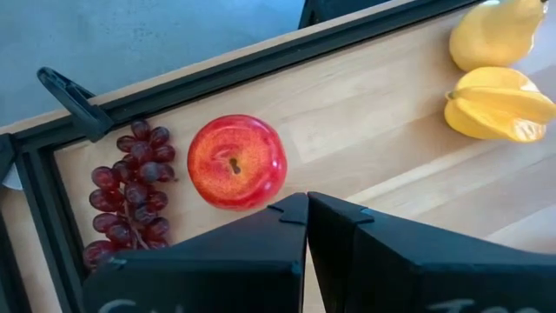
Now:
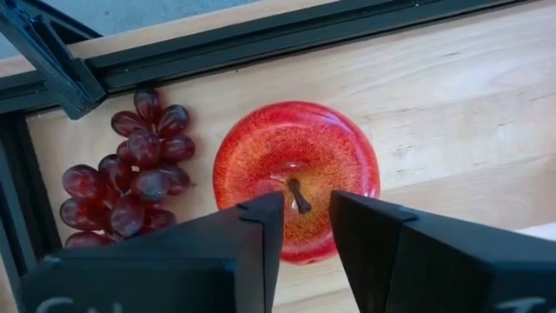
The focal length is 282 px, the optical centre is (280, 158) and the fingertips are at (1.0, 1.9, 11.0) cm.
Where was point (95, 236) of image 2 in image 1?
[112, 215]
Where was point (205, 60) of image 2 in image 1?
[174, 97]
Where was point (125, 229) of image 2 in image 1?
[136, 199]
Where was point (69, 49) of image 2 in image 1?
[89, 101]
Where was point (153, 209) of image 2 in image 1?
[152, 190]
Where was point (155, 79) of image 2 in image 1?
[144, 112]
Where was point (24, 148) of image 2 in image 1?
[54, 171]
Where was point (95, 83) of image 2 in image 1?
[107, 118]
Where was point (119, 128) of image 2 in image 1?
[122, 146]
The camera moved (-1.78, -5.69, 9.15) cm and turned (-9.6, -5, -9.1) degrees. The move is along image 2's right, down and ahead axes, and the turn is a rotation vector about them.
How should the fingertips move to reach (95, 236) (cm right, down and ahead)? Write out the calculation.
Match in image 1: (112, 215)
Lens distortion: small
With the camera's turn undone = (112, 215) rotated by (9.6, 5, 9.1) degrees = (143, 142)
Shift in y = 142 - 236 = -94 px
Pixels from centre = 142 - 158 = -16 px
Depth = (focal length · move down - pixels from centre · move ahead) / shift = (282 · (-5.69) - (-16) · 9.15) / (-94) = (-1604.58 - (-146.4)) / (-94) = -1458.18 / (-94) = 15.5 cm
Right of the camera = (x - centre x) · depth / focal length = (95 - 280) · 15.5 / 282 = -10.2 cm
Down from the camera = (y - centre y) · depth / focal length = (236 - 158) · 15.5 / 282 = 4.3 cm
Offset = (right, down, depth) - fingertips = (-10.2, 4.3, 15.5) - (1.0, 1.9, 11.0) = (-11.2, 2.4, 4.5) cm
If I closed now, would that point be between the fingertips? no
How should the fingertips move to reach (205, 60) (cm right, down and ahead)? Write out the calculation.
Match in image 1: (174, 97)
Lens distortion: small
With the camera's turn undone = (174, 97) rotated by (9.6, 5, 9.1) degrees = (211, 33)
Shift in y = 33 - 60 = -27 px
Pixels from centre = 33 - 158 = -125 px
Depth = (focal length · move down - pixels from centre · move ahead) / shift = (282 · (-5.69) - (-125) · 9.15) / (-27) = (-1604.58 - (-1143.75)) / (-27) = -460.83 / (-27) = 17.1 cm
Right of the camera = (x - centre x) · depth / focal length = (205 - 280) · 17.1 / 282 = -4.5 cm
Down from the camera = (y - centre y) · depth / focal length = (60 - 158) · 17.1 / 282 = -5.9 cm
Offset = (right, down, depth) - fingertips = (-4.5, -5.9, 17.1) - (1.0, 1.9, 11.0) = (-5.5, -7.8, 6.1) cm
If I closed now, would that point be between the fingertips? no
